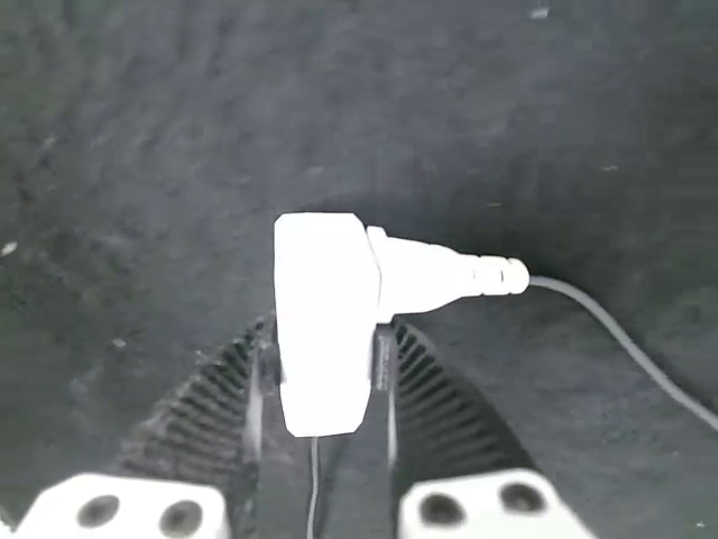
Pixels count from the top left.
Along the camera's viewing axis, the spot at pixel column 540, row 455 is 0.16 meters out.
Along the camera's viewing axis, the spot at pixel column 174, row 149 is 0.11 meters out.
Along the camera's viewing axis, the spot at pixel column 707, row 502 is 0.18 meters out.
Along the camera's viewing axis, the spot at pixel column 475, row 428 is 0.09 meters out.
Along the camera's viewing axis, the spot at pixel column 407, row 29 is 0.10 meters out.
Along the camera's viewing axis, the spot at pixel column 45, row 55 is 0.10 meters out.
